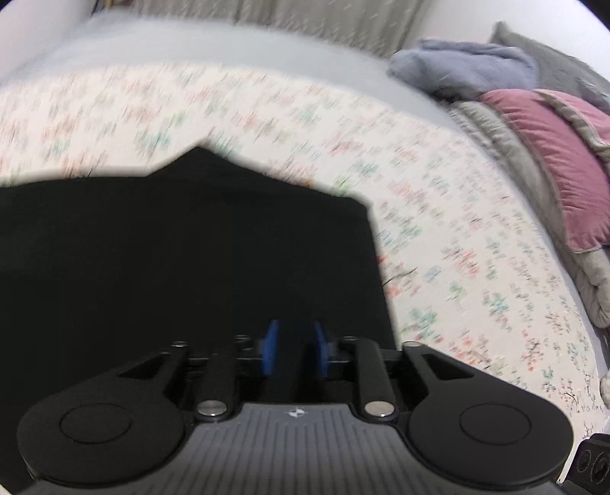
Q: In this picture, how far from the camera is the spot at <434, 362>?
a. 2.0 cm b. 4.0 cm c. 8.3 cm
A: c.
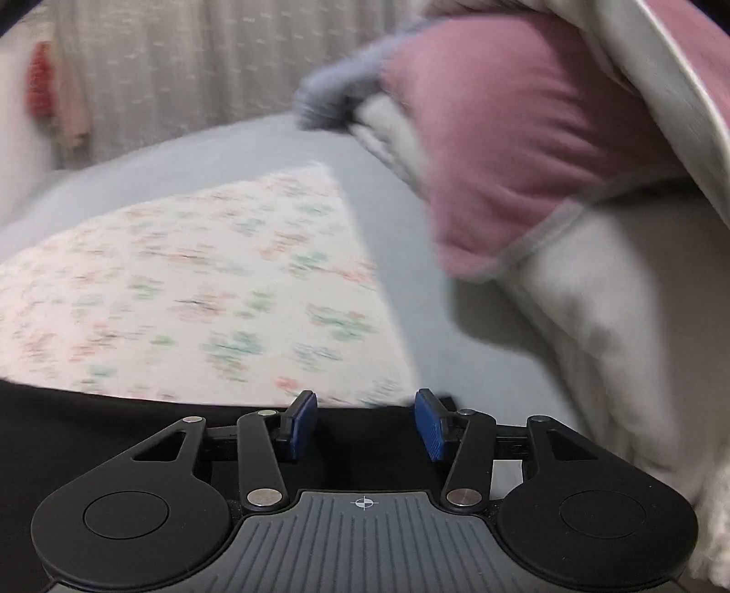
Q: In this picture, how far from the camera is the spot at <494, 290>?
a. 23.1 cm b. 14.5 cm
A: a.
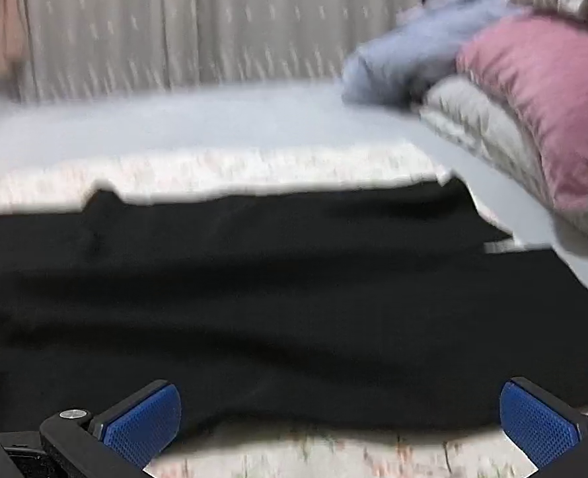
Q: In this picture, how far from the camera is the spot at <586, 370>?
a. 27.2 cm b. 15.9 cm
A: a.
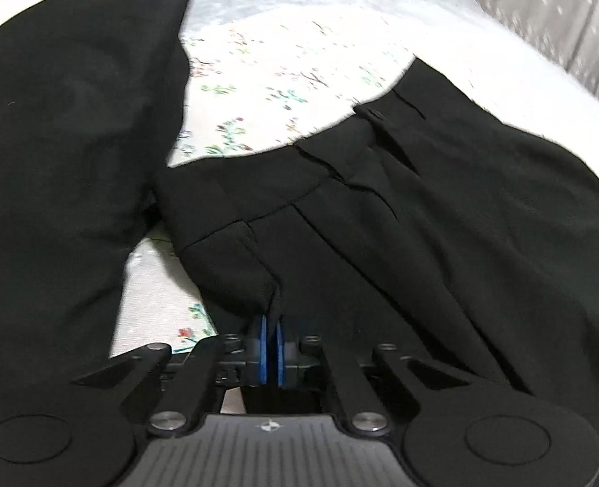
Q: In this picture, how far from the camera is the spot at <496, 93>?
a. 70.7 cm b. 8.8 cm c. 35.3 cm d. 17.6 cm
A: c.
